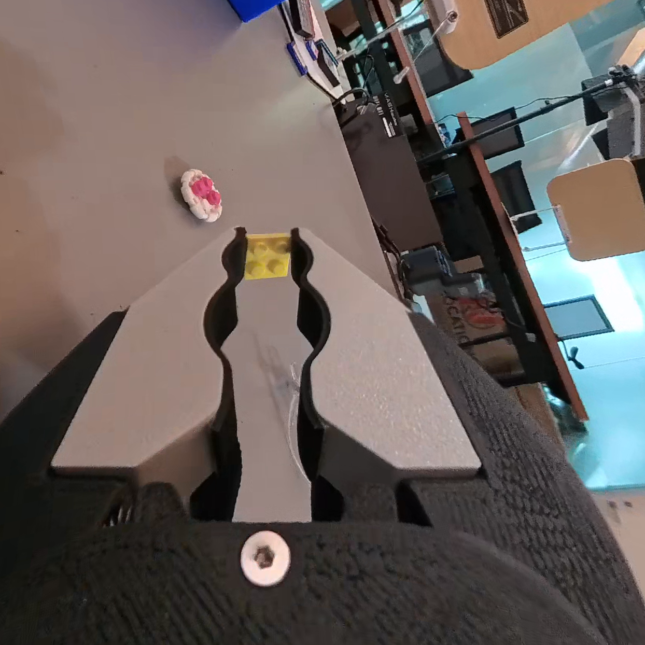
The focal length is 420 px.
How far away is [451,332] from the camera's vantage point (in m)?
4.04

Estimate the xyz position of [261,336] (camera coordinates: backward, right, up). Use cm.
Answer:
(-23.1, -3.6, -0.5)

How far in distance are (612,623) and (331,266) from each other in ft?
0.26

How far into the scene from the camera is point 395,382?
0.08 metres

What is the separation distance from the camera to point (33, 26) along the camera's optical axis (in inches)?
5.33

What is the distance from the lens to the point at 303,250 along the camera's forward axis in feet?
0.39

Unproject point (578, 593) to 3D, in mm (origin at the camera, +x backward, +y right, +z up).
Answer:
(-60, 30, -31)

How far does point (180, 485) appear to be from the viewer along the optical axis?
0.07 metres

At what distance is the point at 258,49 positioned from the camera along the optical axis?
34.9cm

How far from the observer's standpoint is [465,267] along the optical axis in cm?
327.0

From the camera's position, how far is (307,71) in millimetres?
462

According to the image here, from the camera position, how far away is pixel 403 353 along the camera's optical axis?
0.09 meters

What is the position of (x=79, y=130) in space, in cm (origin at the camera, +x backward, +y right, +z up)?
(-14.6, -9.7, 7.7)
